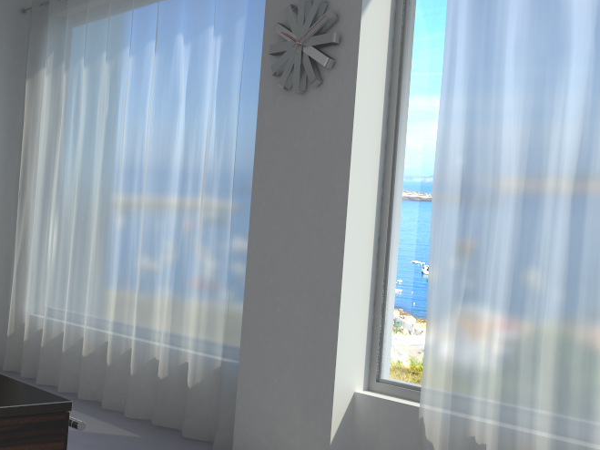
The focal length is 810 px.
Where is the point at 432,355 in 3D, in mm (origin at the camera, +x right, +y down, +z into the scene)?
(602, 592, 3622)

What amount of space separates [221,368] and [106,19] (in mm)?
2896

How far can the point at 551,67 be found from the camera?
3.32 m

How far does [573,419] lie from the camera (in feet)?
10.2

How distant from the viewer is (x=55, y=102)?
21.5 feet

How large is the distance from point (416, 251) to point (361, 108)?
764mm

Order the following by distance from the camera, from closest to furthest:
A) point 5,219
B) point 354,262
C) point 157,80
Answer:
point 354,262
point 157,80
point 5,219

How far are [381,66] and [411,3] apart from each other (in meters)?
0.37

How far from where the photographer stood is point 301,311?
4.17m

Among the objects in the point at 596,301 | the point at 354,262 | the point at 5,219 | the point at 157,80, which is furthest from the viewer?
the point at 5,219

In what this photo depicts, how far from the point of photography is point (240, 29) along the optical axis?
4.90 metres

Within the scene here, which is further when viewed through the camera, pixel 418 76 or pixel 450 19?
pixel 418 76

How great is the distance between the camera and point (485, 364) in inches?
135

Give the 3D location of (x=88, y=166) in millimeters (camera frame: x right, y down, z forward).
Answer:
(-1562, -433, 6060)

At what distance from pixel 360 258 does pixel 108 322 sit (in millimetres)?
2445

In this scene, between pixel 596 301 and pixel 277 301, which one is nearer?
pixel 596 301

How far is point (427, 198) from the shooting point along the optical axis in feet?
13.0

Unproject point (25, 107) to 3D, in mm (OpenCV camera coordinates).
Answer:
(-2277, -979, 6838)

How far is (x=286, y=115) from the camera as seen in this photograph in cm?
437

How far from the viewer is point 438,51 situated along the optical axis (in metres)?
4.00

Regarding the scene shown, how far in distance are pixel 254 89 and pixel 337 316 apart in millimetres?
1486

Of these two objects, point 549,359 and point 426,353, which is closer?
point 549,359

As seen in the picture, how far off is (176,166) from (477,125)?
2335 millimetres
